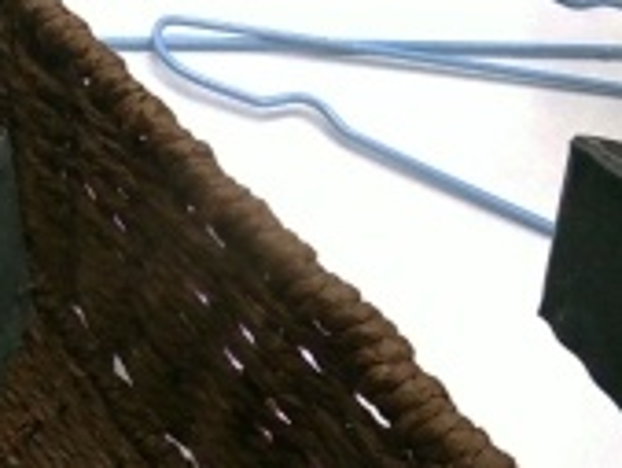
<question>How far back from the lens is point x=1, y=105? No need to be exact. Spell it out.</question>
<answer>Eight inches</answer>
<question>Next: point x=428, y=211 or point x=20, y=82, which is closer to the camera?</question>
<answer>Point x=20, y=82</answer>
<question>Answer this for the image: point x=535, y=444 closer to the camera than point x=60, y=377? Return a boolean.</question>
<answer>False</answer>
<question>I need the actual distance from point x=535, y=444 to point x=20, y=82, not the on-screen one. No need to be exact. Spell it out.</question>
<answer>Eight inches</answer>
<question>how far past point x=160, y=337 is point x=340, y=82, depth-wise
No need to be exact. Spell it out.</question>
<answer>Six inches</answer>
